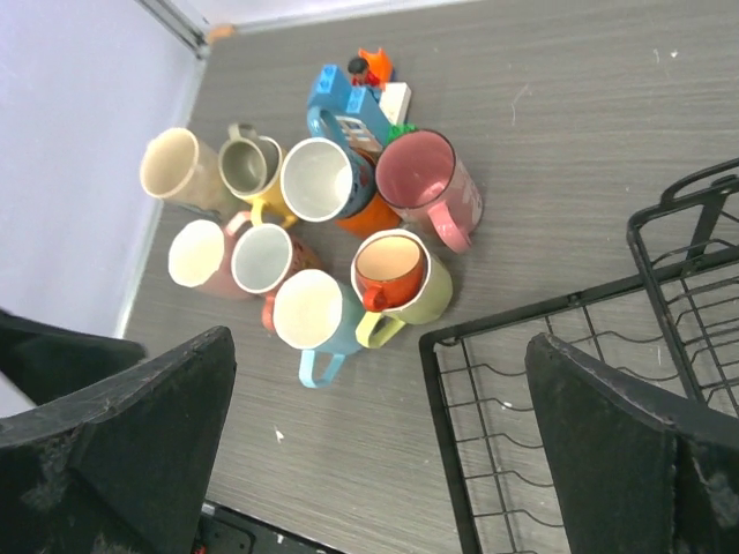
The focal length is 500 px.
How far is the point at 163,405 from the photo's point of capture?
104mm

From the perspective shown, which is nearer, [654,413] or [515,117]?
[654,413]

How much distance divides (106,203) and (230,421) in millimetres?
433

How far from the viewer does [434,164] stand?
499 millimetres

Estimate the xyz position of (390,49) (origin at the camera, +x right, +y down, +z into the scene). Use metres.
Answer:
(0.030, -0.318, 0.698)

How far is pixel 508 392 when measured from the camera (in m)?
0.494

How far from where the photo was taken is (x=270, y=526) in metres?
0.587

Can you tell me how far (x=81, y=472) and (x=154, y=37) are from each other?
962mm

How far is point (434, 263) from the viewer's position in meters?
0.477

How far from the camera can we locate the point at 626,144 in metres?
0.524

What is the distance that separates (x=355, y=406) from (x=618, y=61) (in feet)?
1.624

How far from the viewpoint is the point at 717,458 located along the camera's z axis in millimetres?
62

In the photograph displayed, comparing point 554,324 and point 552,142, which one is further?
point 552,142

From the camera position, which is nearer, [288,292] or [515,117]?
[288,292]

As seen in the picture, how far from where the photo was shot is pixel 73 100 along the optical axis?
76.2cm

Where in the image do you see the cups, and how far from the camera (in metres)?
(307, 309), 0.521 metres

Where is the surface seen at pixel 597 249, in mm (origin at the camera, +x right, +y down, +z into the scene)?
(237, -28, 509)

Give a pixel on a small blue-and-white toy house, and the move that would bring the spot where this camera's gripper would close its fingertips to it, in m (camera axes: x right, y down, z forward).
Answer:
(350, 104), offset (-0.023, -0.209, 0.401)

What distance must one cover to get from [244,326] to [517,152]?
1.361 ft
